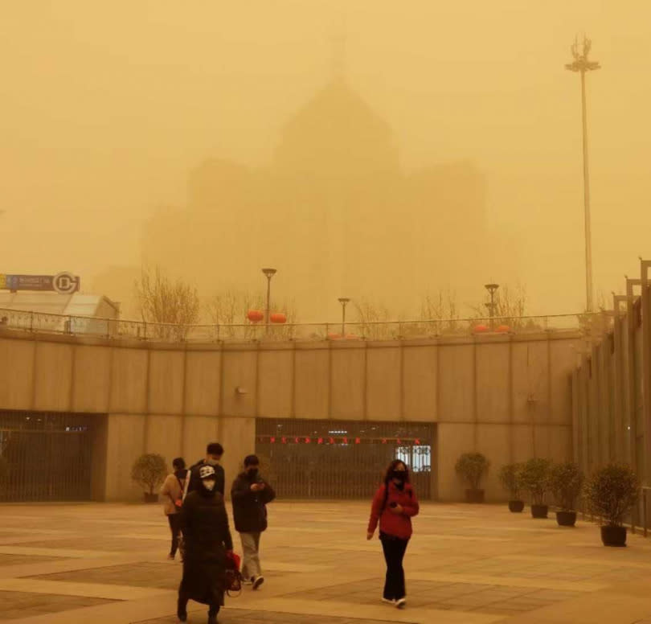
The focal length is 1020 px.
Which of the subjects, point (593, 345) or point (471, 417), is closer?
point (593, 345)

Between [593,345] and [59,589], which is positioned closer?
[59,589]

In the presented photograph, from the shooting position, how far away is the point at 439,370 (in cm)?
4238

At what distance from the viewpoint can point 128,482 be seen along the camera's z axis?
4106cm

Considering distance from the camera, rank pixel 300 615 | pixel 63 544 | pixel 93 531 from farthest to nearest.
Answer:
pixel 93 531
pixel 63 544
pixel 300 615

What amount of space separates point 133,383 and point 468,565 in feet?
89.1

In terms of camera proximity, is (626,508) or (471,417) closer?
(626,508)

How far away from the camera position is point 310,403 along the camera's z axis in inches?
1677

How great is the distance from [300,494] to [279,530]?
63.0 ft

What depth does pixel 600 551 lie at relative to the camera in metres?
19.7

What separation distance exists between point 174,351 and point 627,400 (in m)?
21.0

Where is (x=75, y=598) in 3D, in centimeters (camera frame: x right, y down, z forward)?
(-299, 344, 1223)

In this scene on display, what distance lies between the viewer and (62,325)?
40.3 m

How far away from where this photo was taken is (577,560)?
58.0 ft

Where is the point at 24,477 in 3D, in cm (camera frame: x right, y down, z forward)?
(-1175, 645, 3981)

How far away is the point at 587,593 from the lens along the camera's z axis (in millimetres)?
13055

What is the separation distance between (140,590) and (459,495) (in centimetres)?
2996

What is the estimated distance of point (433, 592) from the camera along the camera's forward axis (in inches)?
519

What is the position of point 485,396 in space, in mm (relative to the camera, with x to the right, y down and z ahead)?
(6600, 3490, 41969)

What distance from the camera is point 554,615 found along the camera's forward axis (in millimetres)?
11141

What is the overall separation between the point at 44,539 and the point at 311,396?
2216 centimetres

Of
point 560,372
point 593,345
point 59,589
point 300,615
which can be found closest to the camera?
point 300,615

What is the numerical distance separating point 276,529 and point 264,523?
11.0m
